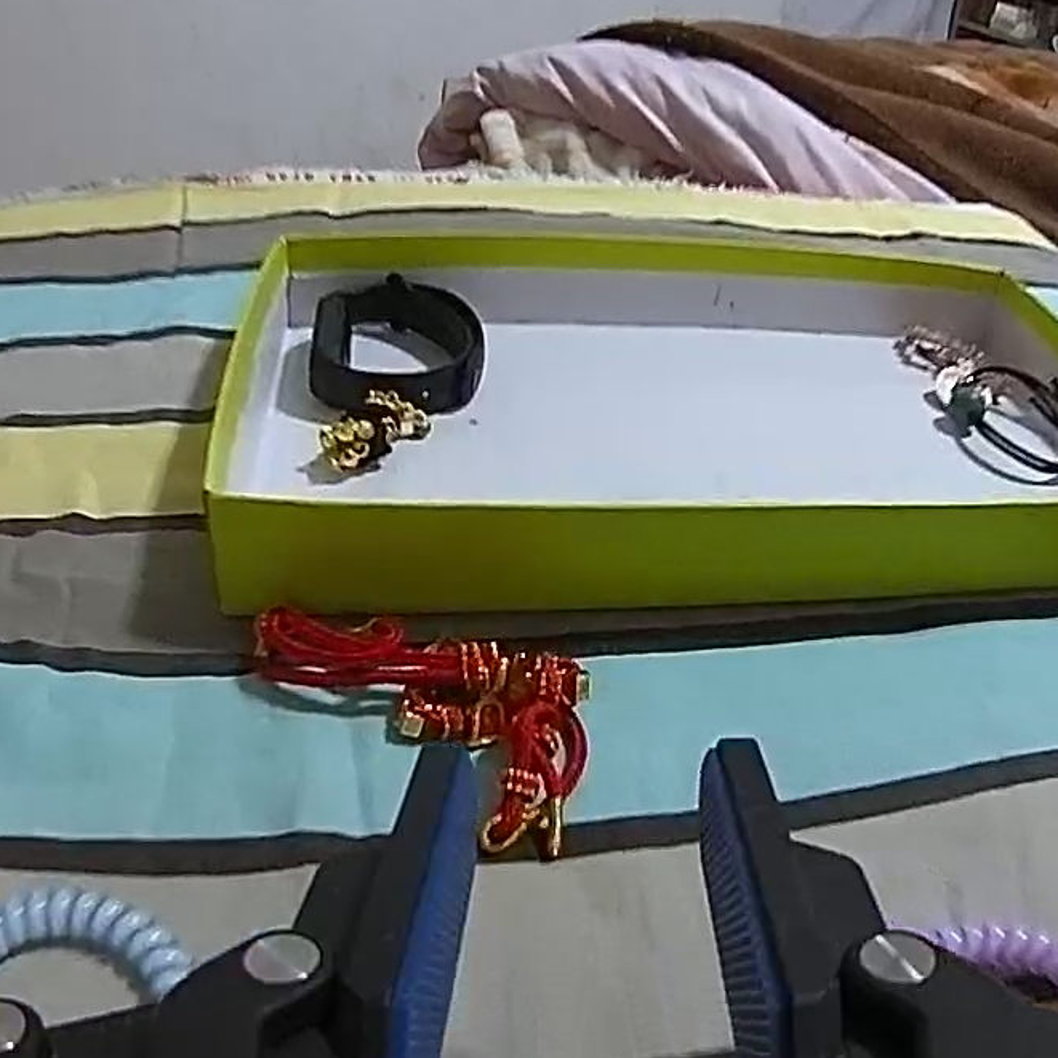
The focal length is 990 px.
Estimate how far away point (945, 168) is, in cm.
65.9
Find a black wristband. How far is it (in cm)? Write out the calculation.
Location: (432, 314)
Edge pixels: (313, 342), (484, 345)
Size in pixels = √((484 - 313)² + (345 - 342)²) = 171 px
True size ≈ 5.3 cm
Depth = focal length · true size / size in pixels = 990 · 5.3 / 171 = 30.7 cm
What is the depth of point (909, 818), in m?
0.194
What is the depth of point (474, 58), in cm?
140.4
